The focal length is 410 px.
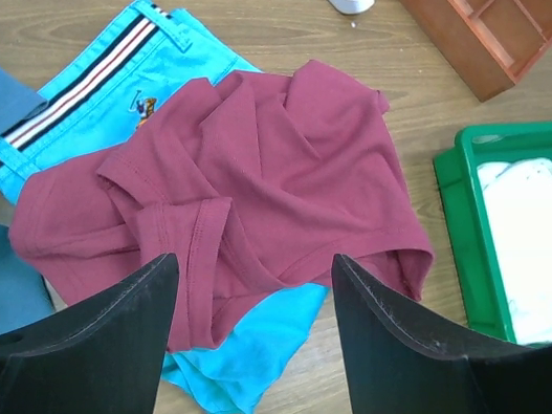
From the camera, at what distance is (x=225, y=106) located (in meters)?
0.317

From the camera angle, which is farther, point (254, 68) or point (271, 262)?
point (254, 68)

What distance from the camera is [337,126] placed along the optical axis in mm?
356

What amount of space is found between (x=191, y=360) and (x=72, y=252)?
0.118m

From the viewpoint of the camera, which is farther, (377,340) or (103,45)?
(103,45)

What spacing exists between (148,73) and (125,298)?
283 millimetres

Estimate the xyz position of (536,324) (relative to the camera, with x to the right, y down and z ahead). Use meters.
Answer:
(0.284, 0.128, 0.443)

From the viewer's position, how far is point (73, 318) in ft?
0.285

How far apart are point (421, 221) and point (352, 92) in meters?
0.162

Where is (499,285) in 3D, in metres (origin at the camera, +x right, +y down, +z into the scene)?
(0.211, 0.074, 0.387)

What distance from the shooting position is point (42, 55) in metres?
0.347

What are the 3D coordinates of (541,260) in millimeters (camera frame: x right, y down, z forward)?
(301, 61, 464)

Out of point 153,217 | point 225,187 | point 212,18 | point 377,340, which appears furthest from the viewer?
point 212,18

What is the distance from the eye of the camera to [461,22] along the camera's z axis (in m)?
0.458

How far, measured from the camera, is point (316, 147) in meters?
0.355

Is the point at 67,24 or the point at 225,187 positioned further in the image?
the point at 67,24

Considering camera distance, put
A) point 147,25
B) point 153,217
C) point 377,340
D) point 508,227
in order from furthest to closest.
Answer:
1. point 508,227
2. point 147,25
3. point 153,217
4. point 377,340

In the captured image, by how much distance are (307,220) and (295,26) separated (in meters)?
0.229

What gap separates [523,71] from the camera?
1.548 feet

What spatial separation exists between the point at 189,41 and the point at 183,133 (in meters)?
0.096

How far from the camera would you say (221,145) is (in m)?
0.305

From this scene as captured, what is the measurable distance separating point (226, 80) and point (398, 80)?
225 millimetres

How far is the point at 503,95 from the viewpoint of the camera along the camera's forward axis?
521mm
